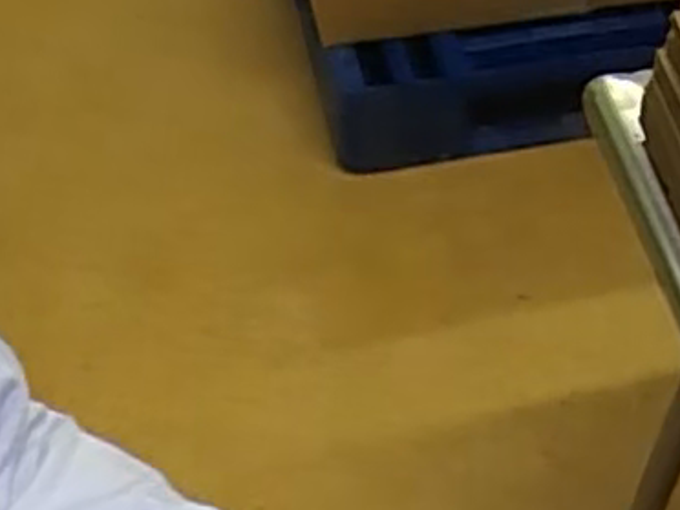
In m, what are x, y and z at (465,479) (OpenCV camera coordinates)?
(0.165, 0.291, 1.570)

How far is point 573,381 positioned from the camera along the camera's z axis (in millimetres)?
1573

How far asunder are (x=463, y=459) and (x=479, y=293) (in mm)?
220

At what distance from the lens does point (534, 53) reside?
66.21 inches

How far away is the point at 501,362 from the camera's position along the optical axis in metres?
1.608

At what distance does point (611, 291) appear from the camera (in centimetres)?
157.2

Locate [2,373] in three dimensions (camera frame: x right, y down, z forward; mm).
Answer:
(-89, 31, 353)

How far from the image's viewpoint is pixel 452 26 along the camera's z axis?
5.540 ft

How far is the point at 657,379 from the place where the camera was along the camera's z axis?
1528mm

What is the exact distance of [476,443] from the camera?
158.6 cm

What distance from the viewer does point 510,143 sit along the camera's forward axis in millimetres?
1769

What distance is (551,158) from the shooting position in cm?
176.6

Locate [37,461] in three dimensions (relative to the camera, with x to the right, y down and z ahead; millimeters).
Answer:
(-80, 55, 353)
